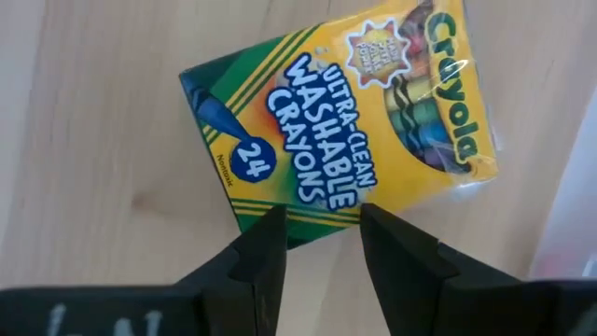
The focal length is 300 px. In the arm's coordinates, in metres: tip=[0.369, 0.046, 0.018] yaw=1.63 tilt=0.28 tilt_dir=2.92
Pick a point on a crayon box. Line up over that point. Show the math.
Crayon box: pixel (341, 121)
Where the gripper would land: (323, 216)
Offset right in the picture ≈ 0.006 m
Offset up in the picture ≈ 0.036 m
Picture right, in the arm's axes = (cos(yaw), sin(yaw)) = (cos(1.63), sin(1.63)) = (-0.059, 0.998)
Picture up, in the arm's axes = (-sin(yaw), cos(yaw)) = (-0.998, -0.059)
Move = offset right × picture right + offset up × picture up = 0.006 × (-0.059, 0.998) + 0.036 × (-0.998, -0.059) = (-0.036, 0.004) m
New position = tip + move = (0.369, 0.046) + (-0.036, 0.004) = (0.333, 0.050) m
Distance to move = √((-0.036)² + 0.004²) = 0.036 m
Lined up to begin with (within 0.02 m)? 0.036 ≥ 0.02, so no
